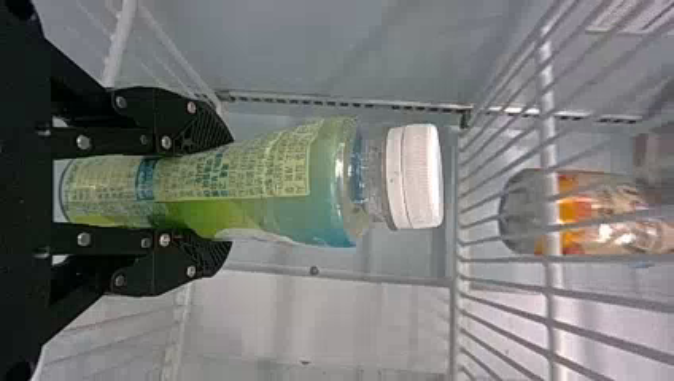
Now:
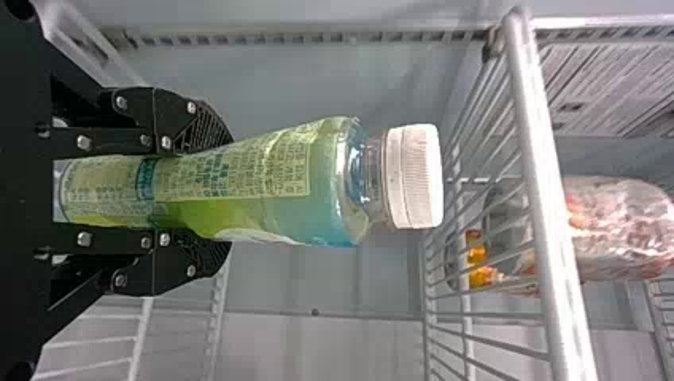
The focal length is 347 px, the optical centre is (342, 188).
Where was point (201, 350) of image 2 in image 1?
[167, 312]
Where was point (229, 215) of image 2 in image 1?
moved
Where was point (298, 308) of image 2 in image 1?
[294, 264]
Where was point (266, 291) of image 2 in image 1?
[252, 242]
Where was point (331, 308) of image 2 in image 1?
[334, 266]
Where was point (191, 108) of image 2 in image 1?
on the gripper
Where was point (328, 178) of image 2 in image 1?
moved
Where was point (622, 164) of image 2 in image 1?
out of view
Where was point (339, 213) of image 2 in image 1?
moved
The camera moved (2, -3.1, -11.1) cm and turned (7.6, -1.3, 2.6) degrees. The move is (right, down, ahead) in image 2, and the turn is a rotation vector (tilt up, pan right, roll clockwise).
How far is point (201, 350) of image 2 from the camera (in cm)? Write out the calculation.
In image 1: (167, 312)
Lens distortion: small
Without the rotation = (167, 312) rotated by (-7.6, 1.3, -2.6) degrees = (174, 373)
Parallax in x = 174 - 201 = -27 px
Pixels from centre = 174 - 342 = -168 px
Depth = (focal length × move right - pixels from centre × move ahead) / parallax = (347 × 2 - (-168) × (-11.1)) / (-27) = (694 - 1864.8) / (-27) = -1170.8 / (-27) = 43.4 cm
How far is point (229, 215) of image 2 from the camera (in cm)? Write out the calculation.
In image 1: it moved, so can't triangulate
Depth ≈ 14.4 cm
